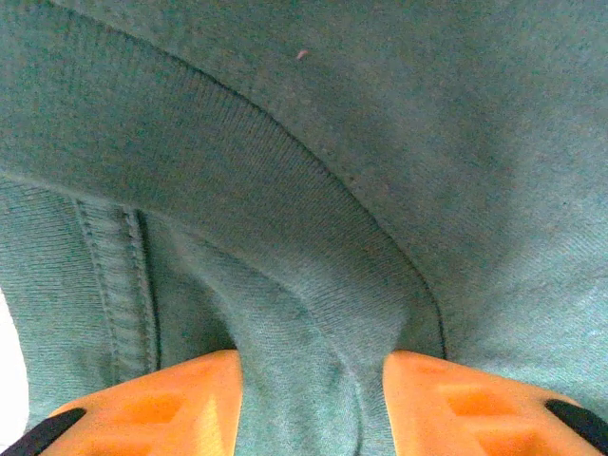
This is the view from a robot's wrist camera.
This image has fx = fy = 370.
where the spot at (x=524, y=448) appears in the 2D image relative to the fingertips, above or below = below
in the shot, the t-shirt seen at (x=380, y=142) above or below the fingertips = above
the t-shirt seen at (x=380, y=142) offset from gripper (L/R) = right by 12 mm
